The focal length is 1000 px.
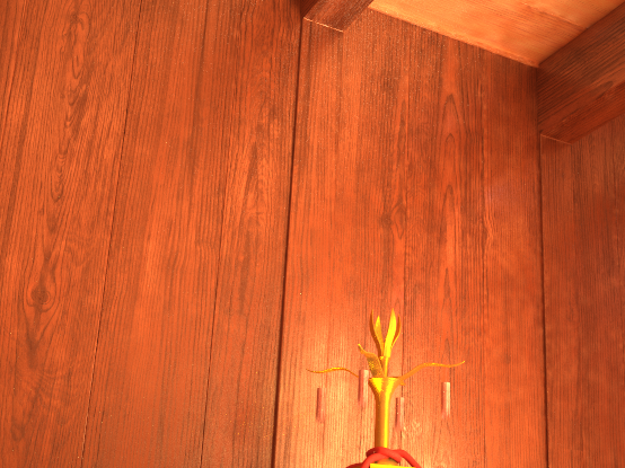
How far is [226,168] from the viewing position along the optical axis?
254 cm

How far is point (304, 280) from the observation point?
99.3 inches

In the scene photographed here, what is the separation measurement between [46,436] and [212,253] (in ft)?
1.87

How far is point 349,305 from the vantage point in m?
2.57

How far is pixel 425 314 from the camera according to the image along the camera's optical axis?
8.72 feet

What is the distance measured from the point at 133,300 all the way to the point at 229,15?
0.83 metres

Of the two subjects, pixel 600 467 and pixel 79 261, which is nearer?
pixel 79 261

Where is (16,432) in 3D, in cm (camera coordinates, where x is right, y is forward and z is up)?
(-60, 214, -41)

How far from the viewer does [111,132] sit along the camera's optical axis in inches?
96.1

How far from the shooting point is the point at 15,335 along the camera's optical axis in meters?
2.20

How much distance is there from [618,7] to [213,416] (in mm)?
1606

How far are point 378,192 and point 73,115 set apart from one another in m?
0.80

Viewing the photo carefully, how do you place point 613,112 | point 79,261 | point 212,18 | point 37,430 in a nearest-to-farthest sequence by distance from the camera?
1. point 37,430
2. point 79,261
3. point 212,18
4. point 613,112

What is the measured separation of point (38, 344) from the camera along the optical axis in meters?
2.22

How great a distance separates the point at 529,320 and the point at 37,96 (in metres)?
1.42

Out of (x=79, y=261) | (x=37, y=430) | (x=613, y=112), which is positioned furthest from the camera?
(x=613, y=112)

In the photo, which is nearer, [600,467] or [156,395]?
[156,395]

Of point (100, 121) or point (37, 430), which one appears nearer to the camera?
point (37, 430)

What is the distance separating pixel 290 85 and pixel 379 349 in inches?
33.3

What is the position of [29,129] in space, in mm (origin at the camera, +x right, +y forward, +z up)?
(-626, 2360, 233)

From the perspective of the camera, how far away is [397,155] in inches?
110

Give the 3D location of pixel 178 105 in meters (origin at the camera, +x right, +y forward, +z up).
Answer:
(-0.32, 2.54, 0.32)

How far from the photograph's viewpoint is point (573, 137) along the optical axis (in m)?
3.03
